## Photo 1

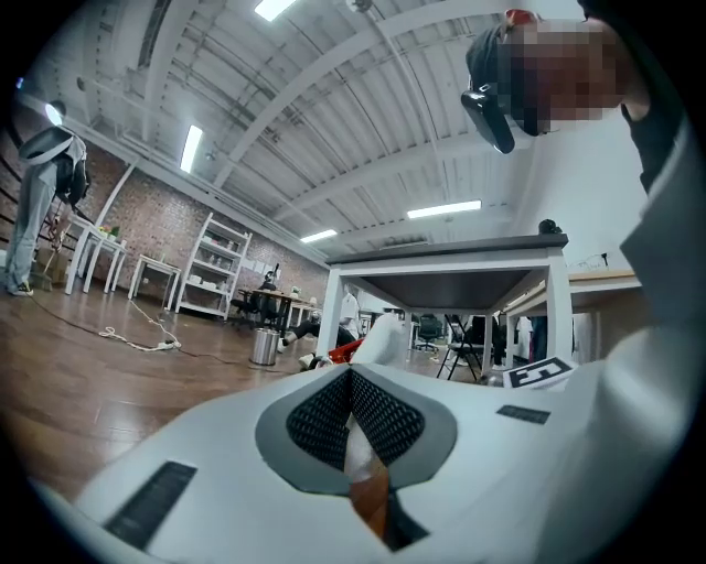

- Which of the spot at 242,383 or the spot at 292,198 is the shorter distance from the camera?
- The spot at 242,383
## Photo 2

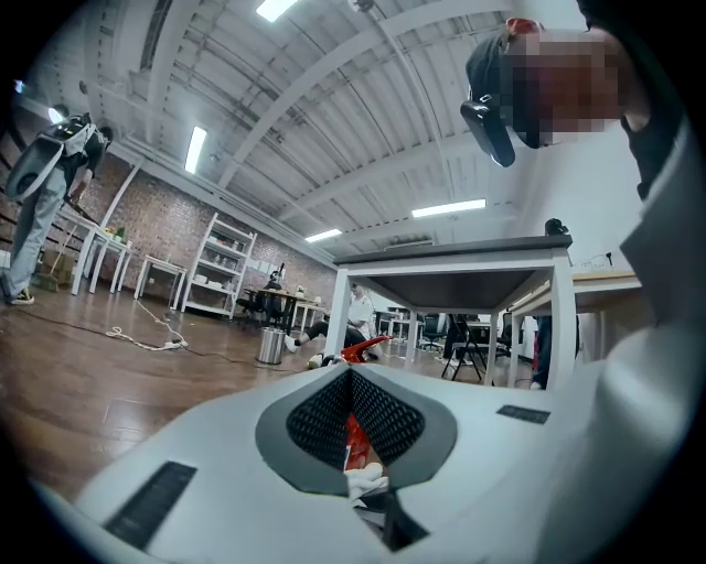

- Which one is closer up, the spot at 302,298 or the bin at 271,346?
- The bin at 271,346
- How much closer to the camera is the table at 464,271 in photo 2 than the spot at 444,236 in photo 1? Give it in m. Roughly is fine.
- 3.7 m
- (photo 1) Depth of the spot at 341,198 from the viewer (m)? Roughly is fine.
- 3.4 m
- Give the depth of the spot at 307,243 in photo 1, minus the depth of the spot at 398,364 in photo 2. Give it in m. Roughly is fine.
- 3.0 m
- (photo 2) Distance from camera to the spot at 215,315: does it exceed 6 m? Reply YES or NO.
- NO
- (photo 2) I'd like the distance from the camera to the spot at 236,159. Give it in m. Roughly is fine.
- 2.1 m
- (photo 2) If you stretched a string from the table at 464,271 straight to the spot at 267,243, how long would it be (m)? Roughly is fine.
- 4.7 m
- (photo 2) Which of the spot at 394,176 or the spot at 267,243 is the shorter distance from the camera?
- The spot at 394,176
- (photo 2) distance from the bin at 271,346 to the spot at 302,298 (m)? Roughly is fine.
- 1.3 m
